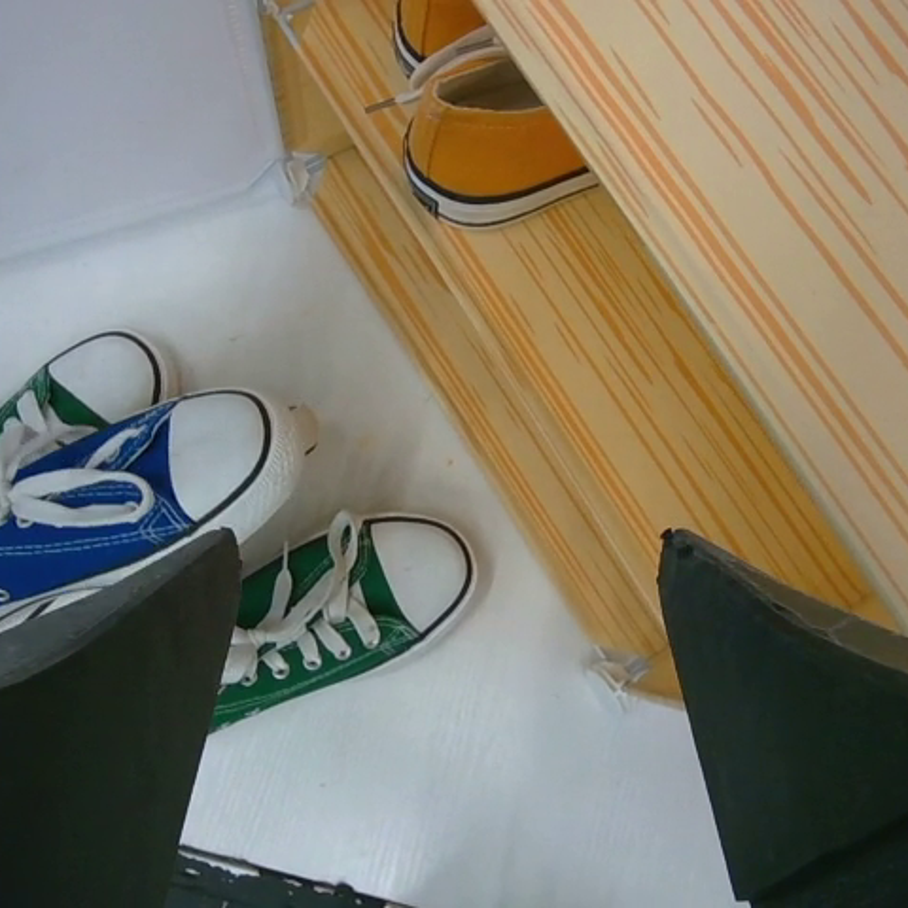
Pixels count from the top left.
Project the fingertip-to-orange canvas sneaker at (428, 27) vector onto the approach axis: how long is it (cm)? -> 28 centimeters
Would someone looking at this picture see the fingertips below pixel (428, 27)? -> Yes
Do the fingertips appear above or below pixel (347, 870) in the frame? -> Above
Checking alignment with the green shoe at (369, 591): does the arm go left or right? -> Left
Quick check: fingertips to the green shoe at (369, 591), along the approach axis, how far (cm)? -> 13 centimeters
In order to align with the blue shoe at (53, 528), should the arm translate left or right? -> Left
